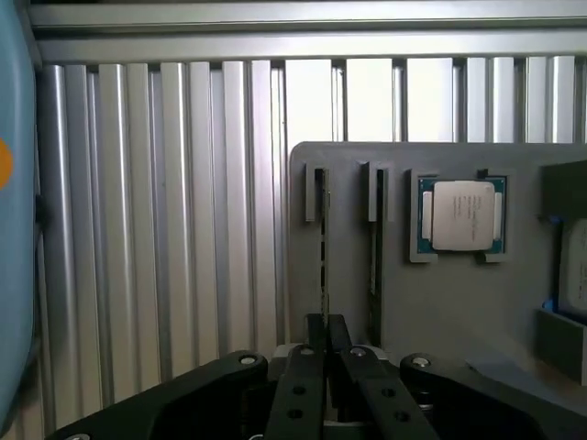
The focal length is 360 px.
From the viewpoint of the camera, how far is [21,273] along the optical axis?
20.1 centimetres

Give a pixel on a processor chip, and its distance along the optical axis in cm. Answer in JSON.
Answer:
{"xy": [459, 215], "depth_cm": 21.7}

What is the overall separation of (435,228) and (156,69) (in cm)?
20.6

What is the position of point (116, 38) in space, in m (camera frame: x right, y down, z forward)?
(-0.115, -0.122, 0.233)

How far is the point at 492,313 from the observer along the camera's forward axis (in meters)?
0.234

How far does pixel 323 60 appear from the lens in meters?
0.234

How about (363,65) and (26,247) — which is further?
(363,65)

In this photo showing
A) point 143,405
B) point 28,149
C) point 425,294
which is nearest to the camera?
point 143,405

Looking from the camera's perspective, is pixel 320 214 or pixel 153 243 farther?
pixel 153 243

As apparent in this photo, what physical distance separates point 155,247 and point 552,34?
0.297 m

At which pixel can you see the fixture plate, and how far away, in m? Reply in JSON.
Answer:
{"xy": [432, 302], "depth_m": 0.233}

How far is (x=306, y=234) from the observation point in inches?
9.17

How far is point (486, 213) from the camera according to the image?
0.217 m

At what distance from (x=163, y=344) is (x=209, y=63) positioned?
0.189 meters

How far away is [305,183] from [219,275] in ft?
0.281

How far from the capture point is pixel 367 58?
0.235m

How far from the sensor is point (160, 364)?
24.1cm

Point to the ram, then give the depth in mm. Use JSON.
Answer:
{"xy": [324, 247], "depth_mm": 231}

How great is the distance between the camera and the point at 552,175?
220 mm

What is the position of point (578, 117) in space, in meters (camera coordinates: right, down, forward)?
(0.191, -0.071, 0.239)
